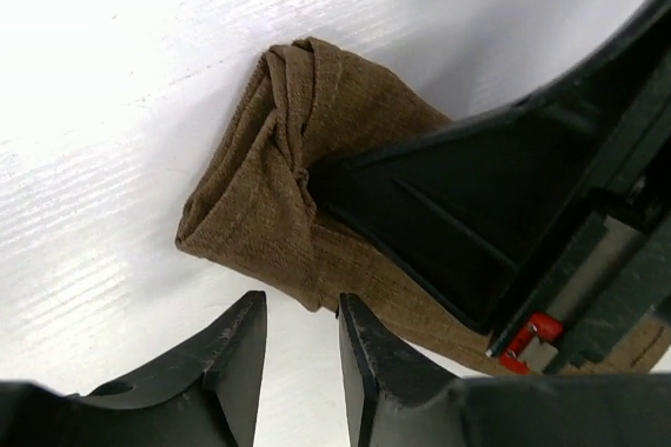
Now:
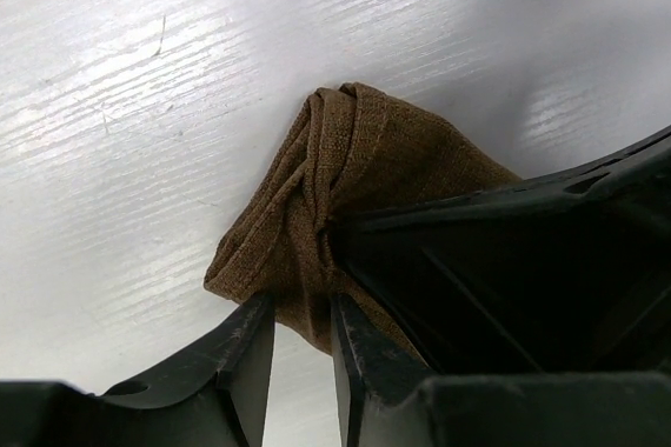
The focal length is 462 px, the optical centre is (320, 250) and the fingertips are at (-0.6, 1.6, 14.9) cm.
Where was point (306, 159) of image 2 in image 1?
[276, 108]
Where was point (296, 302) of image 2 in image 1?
[275, 256]
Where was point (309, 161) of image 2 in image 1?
[279, 110]
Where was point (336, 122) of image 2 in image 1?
[299, 71]
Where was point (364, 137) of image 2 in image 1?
[325, 85]
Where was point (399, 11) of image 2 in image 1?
out of view
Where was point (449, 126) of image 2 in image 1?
[392, 75]
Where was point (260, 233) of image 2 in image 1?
[243, 181]
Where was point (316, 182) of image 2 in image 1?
[289, 130]
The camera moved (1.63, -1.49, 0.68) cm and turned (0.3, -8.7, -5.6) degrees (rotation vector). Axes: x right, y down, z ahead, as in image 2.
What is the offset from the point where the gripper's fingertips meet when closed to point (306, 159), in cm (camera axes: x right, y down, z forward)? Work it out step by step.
Same point in image 1: (276, 108)
Lens distortion: small
Corrected for the turn = (276, 108) rotated by (-0.3, 8.7, 5.6) degrees = (360, 111)
Disparity in x = 360 − 306 = 54 px
Pixels from centre = 360 − 320 = 40 px
Depth = (focal length × move right − pixels from centre × move ahead) ÷ disparity = (462 × 1.63 − 40 × 0.68) ÷ 54 = (753.06 − 27.2) ÷ 54 = 725.86 ÷ 54 = 13.4 cm
Right of the camera = (x − centre x) × depth ÷ focal length = (306 − 320) × 13.4 ÷ 462 = -0.4 cm
Down from the camera = (y − centre y) × depth ÷ focal length = (159 − 250) × 13.4 ÷ 462 = -2.6 cm
Offset = (right, down, depth) − fingertips = (-0.4, -2.6, 13.4) − (-0.6, 1.6, 14.9) = (0.2, -4.2, -1.5) cm
Would closing now pinch that exact spot? no
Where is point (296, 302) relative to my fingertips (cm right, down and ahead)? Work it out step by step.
Same point in image 1: (275, 256)
Lens distortion: small
Corrected for the turn = (275, 256) rotated by (-0.3, 8.7, 5.6) degrees = (345, 257)
Disparity in x = 345 − 296 = 49 px
Pixels from centre = 345 − 320 = 25 px
Depth = (focal length × move right − pixels from centre × move ahead) ÷ disparity = (462 × 1.63 − 25 × 0.68) ÷ 49 = (753.06 − 17) ÷ 49 = 736.06 ÷ 49 = 15.0 cm
Right of the camera = (x − centre x) × depth ÷ focal length = (296 − 320) × 15.0 ÷ 462 = -0.8 cm
Down from the camera = (y − centre y) × depth ÷ focal length = (302 − 250) × 15.0 ÷ 462 = 1.7 cm
Offset = (right, down, depth) − fingertips = (-0.8, 1.7, 15.0) − (-0.6, 1.6, 14.9) = (-0.2, 0.1, 0.1) cm
Would closing now pinch that exact spot? yes
